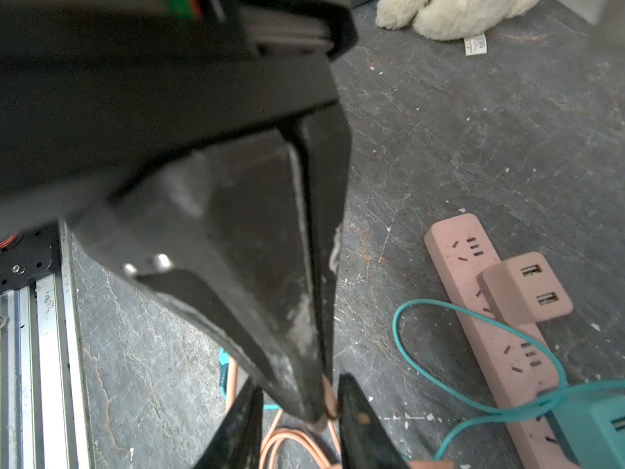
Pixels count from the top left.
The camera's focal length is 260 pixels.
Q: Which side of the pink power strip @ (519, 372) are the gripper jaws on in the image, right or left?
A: left
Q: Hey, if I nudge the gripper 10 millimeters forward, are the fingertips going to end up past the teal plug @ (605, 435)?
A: no
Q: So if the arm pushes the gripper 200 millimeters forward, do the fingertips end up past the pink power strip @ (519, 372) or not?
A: yes
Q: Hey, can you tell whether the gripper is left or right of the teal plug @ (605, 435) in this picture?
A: left
